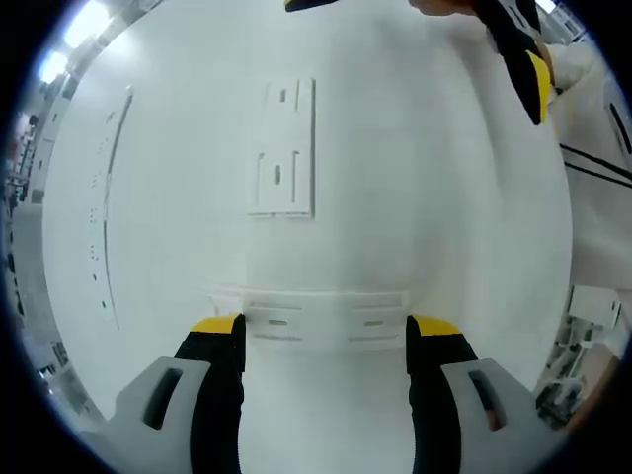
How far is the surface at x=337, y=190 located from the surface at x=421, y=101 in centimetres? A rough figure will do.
10 cm.
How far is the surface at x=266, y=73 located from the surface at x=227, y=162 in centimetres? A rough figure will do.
8 cm.
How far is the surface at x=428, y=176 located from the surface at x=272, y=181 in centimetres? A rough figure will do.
10 cm.
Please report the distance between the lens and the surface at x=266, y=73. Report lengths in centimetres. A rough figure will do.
13 cm.
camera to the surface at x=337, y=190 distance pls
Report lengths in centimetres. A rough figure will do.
13 cm.
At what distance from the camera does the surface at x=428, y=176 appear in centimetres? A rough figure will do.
13 cm.
